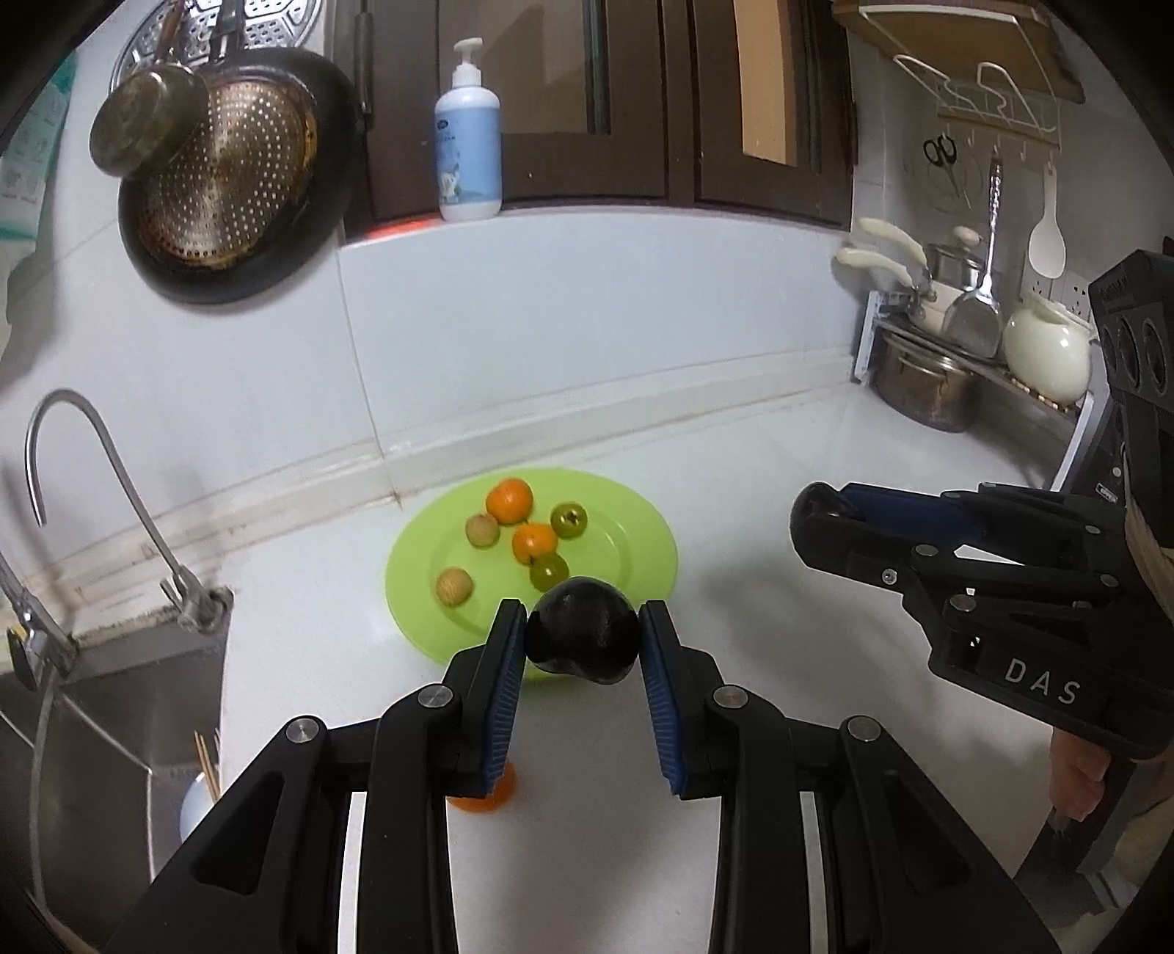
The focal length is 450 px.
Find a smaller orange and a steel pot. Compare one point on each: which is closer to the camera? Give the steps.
Smaller orange: pixel (511, 501), depth ~ 36.1 cm
Steel pot: pixel (931, 389), depth ~ 50.0 cm
Compare the depths: 36.1 < 50.0
Closer: smaller orange
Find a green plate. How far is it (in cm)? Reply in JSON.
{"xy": [625, 548], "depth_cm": 34.4}
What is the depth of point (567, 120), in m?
0.367
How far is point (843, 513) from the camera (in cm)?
14.0
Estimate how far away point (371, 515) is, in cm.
40.6
